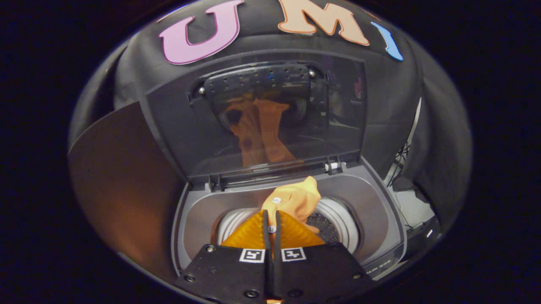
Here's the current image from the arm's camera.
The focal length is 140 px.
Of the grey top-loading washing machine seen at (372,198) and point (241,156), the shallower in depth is the grey top-loading washing machine seen at (372,198).
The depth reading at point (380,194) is 166 mm.
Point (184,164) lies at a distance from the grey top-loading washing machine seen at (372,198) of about 360 mm.
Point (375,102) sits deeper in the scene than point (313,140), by 193 mm.
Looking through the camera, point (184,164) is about 243 mm away.
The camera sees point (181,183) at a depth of 237 mm.
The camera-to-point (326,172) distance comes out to 225 mm.
